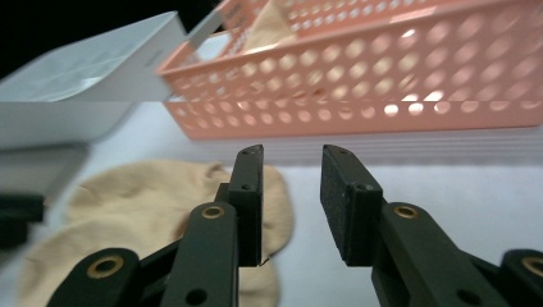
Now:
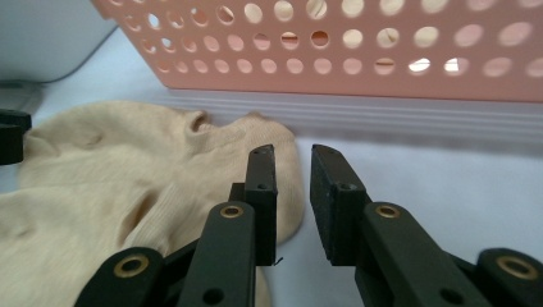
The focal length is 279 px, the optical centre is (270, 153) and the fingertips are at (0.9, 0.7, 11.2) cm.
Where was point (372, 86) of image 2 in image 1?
[373, 124]
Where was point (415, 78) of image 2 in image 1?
[408, 116]
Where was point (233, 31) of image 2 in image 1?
[251, 95]
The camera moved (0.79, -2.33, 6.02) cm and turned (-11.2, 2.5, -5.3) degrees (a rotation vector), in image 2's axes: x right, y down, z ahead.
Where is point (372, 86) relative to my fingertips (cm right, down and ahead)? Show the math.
Same point in image 1: (373, 124)
Lens distortion: small
Without the rotation = (373, 124) rotated by (11.2, -2.5, 5.3) degrees = (368, 77)
Disparity in y = 77 - 86 = -9 px, too small to triangulate
Depth: about 14.6 cm
Right of the camera = (x - centre x) * depth / focal length = (372 - 270) * 14.6 / 279 = 5.3 cm
Down from the camera = (y - centre y) * depth / focal length = (86 - 153) * 14.6 / 279 = -3.5 cm
From the fingertips = (right, down, depth) - fingertips = (5.3, -3.5, 14.6) - (0.9, 0.7, 11.2) = (4.4, -4.2, 3.4) cm
Would the fingertips close on that exact spot? no
